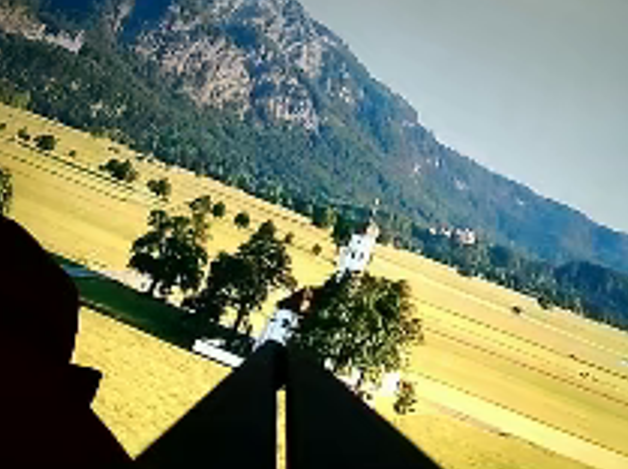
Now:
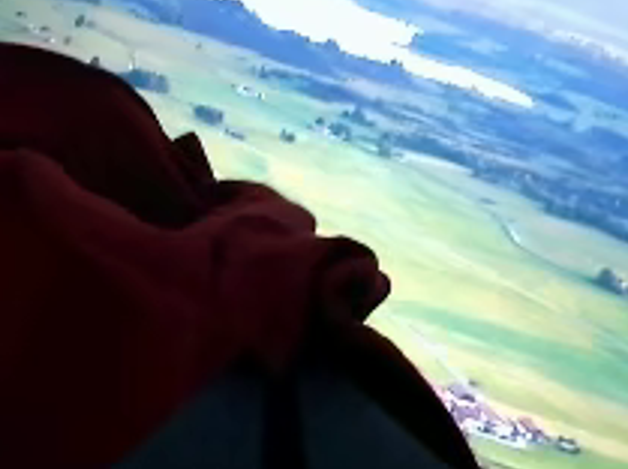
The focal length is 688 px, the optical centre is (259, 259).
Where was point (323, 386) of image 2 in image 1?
on the gripper
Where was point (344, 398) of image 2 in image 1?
on the gripper
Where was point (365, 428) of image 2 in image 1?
on the gripper
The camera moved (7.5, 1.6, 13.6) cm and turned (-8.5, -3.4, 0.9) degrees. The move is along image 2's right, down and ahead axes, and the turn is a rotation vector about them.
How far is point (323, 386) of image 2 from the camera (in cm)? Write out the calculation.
Same point in image 1: it moves with the camera, so can't triangulate
Depth ≈ 13.5 cm
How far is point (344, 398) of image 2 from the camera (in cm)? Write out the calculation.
Same point in image 1: it moves with the camera, so can't triangulate
Depth ≈ 12.8 cm
